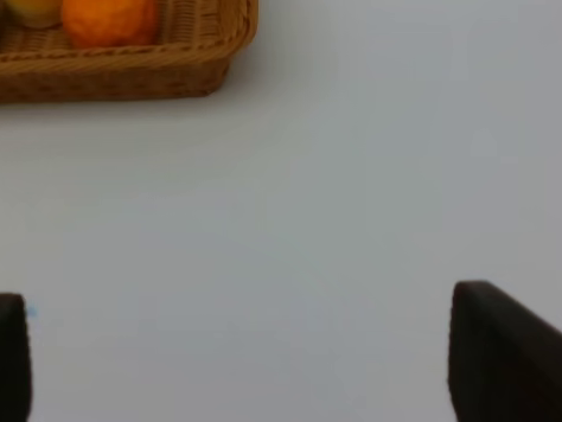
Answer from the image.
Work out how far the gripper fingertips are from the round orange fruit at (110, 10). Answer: 0.443 m in a straight line.
